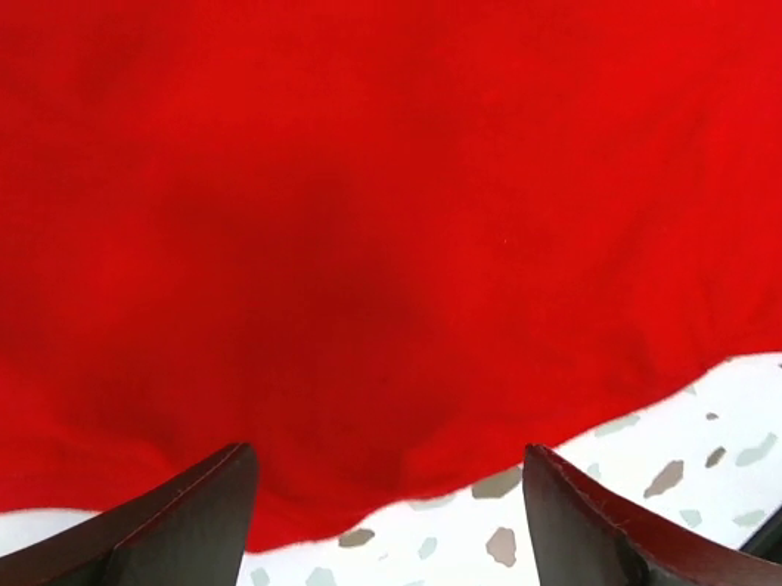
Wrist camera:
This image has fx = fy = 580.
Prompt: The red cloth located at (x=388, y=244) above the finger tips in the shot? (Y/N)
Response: Y.

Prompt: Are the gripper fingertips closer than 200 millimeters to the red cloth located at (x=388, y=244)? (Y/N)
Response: Y.

